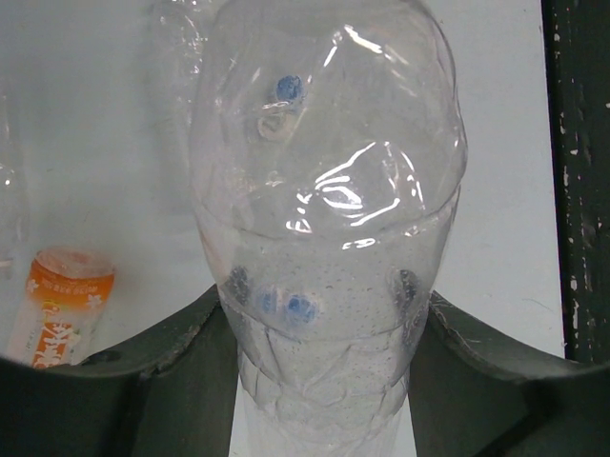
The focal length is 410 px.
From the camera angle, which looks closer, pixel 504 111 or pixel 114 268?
pixel 504 111

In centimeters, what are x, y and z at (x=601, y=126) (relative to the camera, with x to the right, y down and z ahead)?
(20.9, -7.2, 27.2)

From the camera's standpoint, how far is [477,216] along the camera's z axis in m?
0.303

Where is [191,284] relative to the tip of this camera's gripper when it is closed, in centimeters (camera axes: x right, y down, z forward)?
(-11.2, 3.3, 23.6)

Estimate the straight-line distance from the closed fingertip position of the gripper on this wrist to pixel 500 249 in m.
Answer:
0.204

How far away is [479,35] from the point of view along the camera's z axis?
0.981 ft

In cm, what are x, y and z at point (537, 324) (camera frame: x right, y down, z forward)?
(17.2, 7.1, 29.1)

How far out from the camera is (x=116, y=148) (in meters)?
0.408

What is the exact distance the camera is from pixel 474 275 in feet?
1.000

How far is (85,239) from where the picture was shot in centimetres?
42.3

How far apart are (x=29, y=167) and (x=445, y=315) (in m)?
0.479

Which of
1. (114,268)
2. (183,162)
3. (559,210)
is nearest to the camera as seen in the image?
(559,210)

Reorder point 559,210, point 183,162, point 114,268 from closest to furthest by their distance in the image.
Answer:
point 559,210
point 183,162
point 114,268

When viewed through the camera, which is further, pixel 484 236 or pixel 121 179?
pixel 121 179

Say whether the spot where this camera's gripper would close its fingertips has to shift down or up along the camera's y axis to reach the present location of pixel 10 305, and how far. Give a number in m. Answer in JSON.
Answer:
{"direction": "down", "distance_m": 0.065}

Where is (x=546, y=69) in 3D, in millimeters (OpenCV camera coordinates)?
(176, -116, 285)

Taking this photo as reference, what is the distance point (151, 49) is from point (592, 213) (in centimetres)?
39.9

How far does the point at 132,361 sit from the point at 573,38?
0.340 meters

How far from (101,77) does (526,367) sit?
1.484ft

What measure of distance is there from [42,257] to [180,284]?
4.62 inches

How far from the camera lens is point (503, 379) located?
5.3cm

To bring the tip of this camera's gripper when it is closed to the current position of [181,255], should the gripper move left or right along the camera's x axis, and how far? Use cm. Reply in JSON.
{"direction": "left", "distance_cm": 12.1}

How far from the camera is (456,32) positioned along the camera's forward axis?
0.304m

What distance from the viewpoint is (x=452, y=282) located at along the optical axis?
31.0 centimetres

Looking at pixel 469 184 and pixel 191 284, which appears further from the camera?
pixel 191 284

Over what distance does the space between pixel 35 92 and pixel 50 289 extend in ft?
0.715

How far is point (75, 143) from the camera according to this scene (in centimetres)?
42.4
